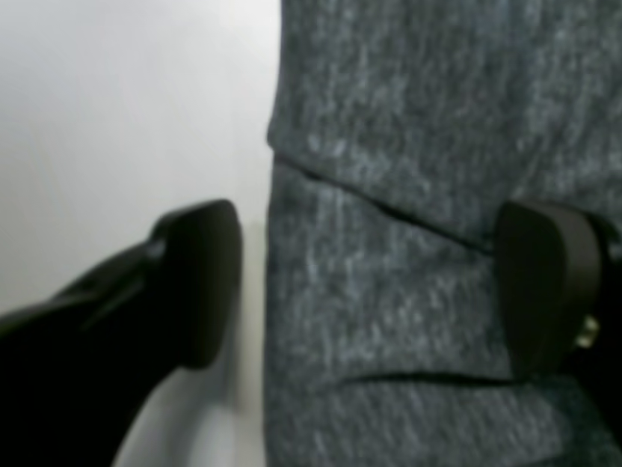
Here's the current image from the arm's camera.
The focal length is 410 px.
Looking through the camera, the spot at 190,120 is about 12 centimetres away.
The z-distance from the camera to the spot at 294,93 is 10 centimetres.
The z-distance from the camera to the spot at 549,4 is 9 centimetres.
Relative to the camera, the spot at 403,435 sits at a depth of 9 centimetres.
